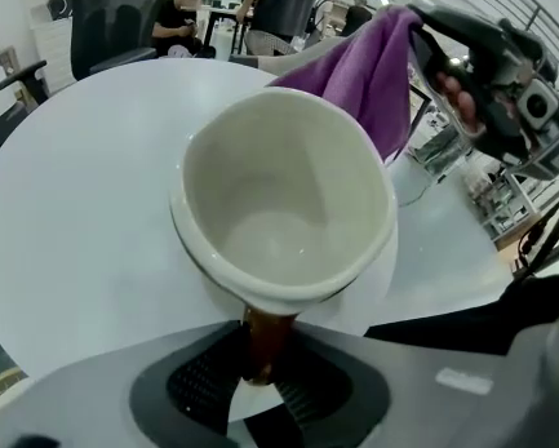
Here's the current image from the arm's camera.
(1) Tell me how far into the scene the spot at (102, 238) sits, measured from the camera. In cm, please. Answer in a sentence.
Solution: The estimated depth of the spot at (102, 238) from the camera is 10.9 centimetres.
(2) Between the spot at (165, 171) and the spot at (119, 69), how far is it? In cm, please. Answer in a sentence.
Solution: The vector from the spot at (119, 69) to the spot at (165, 171) has a length of 29.2 centimetres.
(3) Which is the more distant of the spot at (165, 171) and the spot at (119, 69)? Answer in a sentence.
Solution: In this photo, of the spot at (165, 171) and the spot at (119, 69), the more distant one is the spot at (119, 69).
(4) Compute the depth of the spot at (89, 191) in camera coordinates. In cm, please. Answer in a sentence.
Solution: Measured from the camera, the spot at (89, 191) is 12.0 centimetres away.
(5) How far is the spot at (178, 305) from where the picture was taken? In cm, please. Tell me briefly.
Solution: The depth of the spot at (178, 305) is 10.8 centimetres.
